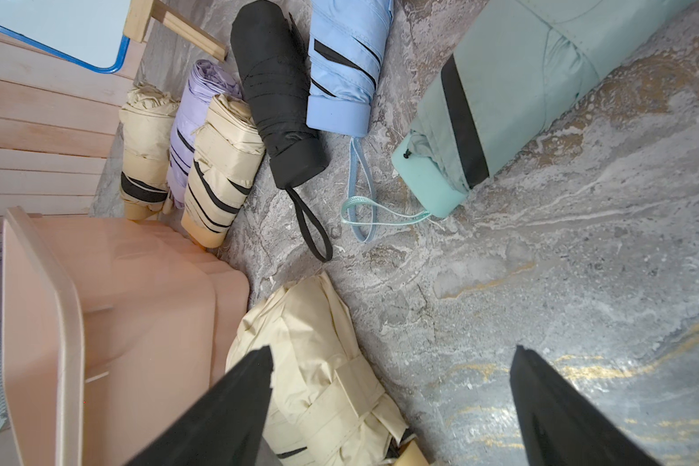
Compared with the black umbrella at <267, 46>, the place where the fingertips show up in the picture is lower.
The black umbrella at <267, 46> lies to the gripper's left.
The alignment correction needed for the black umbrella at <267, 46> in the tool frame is 0.111 m to the left and 0.080 m up.
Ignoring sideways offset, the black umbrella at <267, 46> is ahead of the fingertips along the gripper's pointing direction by 0.219 m.
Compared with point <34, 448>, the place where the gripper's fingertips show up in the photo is higher.
